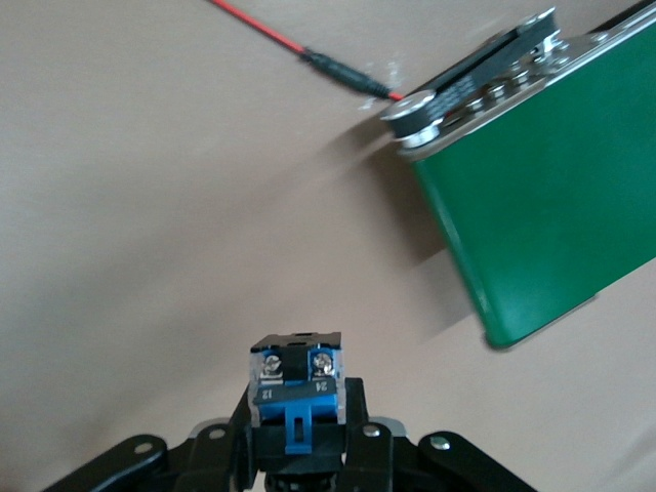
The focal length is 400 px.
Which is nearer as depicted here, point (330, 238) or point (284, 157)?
point (284, 157)

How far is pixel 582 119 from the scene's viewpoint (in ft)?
0.72

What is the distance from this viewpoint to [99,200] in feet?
0.79

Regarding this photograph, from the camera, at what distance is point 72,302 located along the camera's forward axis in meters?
0.26

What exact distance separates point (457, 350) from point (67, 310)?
30.6 centimetres

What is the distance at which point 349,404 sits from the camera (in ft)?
0.45

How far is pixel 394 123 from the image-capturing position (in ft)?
0.66

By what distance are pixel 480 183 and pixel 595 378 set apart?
1.065ft

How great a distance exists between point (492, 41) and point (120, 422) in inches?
14.61

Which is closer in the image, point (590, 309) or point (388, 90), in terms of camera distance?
point (388, 90)

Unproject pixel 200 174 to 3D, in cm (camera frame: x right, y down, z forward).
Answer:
(-8.2, -4.7, 24.8)

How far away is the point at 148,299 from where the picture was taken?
27.0 centimetres

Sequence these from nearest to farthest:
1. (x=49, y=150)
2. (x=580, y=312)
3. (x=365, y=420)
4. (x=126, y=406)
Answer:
(x=365, y=420)
(x=49, y=150)
(x=126, y=406)
(x=580, y=312)

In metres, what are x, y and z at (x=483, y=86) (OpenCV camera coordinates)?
(0.084, -0.090, 0.218)

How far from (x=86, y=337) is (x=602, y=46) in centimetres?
35.7

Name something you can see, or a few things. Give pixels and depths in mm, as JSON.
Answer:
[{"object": "blue-bodied button", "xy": [296, 390], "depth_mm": 120}]

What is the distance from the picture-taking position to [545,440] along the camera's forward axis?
0.43m

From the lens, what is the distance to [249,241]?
0.27 metres
